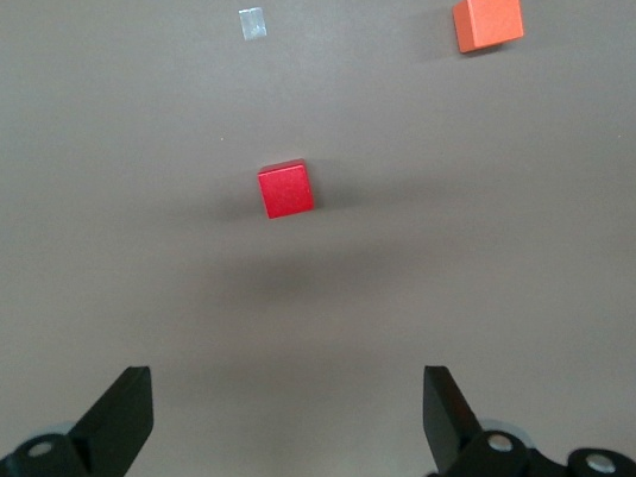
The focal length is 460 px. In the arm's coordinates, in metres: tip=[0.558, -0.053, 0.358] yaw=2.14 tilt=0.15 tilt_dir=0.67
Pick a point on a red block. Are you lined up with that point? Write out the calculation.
Red block: at (287, 189)
Where the gripper would land: (302, 190)
Offset right in the image ~ -0.015 m
Offset up in the image ~ 0.000 m
Image right, in the arm's axes = (cos(yaw), sin(yaw)) = (cos(2.14), sin(2.14)) = (-0.539, 0.842)
Image up, in the arm's axes = (-sin(yaw), cos(yaw)) = (-0.842, -0.539)
Move = offset right * image right + offset up * image up = -0.015 * (-0.539, 0.842) + 0.000 * (-0.842, -0.539) = (0.008, -0.013) m
Goal = tip + move = (0.558, -0.053) + (0.008, -0.013) = (0.566, -0.066) m
Length of the move = sqrt(0.008**2 + (-0.013)**2) = 0.015 m
Lined up (within 0.02 m)? 0.015 < 0.02, so yes
